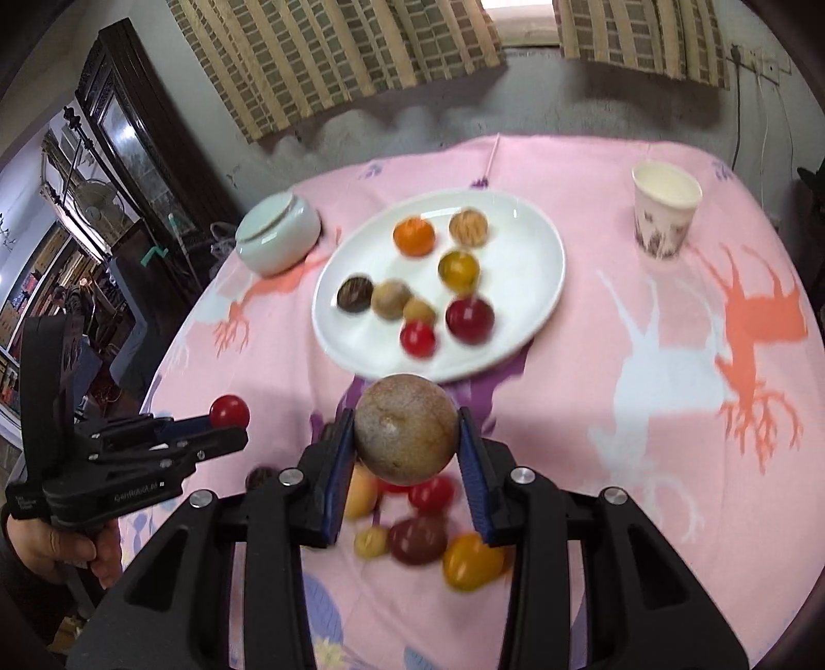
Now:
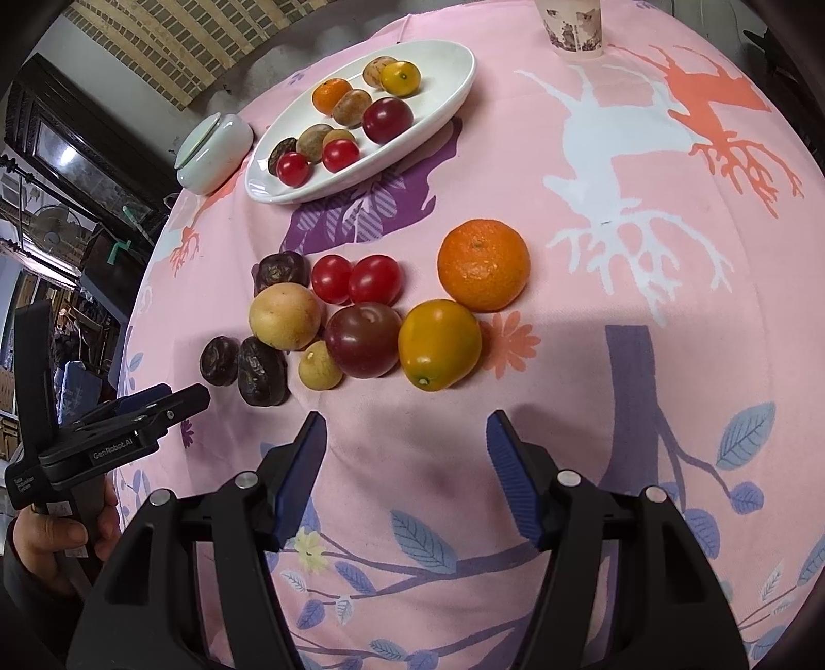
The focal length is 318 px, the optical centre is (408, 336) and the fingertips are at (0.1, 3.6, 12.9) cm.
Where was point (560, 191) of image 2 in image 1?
[598, 443]
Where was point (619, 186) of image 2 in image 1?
[645, 446]
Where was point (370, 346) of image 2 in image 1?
[421, 553]
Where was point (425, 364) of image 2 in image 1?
[462, 581]
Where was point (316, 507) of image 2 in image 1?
[343, 628]
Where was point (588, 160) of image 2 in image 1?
[630, 414]
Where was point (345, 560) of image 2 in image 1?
[359, 665]
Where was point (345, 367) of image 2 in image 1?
[398, 561]
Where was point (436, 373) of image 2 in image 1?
[468, 587]
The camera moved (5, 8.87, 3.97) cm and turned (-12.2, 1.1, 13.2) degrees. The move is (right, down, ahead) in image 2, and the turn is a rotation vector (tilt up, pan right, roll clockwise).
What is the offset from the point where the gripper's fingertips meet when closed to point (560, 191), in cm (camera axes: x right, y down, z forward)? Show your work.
Match in image 1: (598, 443)
Lens distortion: too large to triangulate
Estimated depth ≈ 15.8 cm
Right of the camera ≈ 9.0 cm
Down from the camera ≈ -8.6 cm
From the fingertips = (right, down, depth) − fingertips = (9.0, -8.6, 15.8) − (0.1, 3.6, 12.9) = (8.9, -12.2, 2.9) cm
Would the fingertips close on that exact spot? no
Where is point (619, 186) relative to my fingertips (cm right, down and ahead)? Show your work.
Match in image 1: (645, 446)
Lens distortion: too large to triangulate
Estimated depth ≈ 14.0 cm
Right of the camera ≈ 12.3 cm
Down from the camera ≈ -8.8 cm
From the fingertips = (right, down, depth) − fingertips = (12.3, -8.8, 14.0) − (0.1, 3.6, 12.9) = (12.2, -12.4, 1.1) cm
Would the fingertips close on that exact spot? no
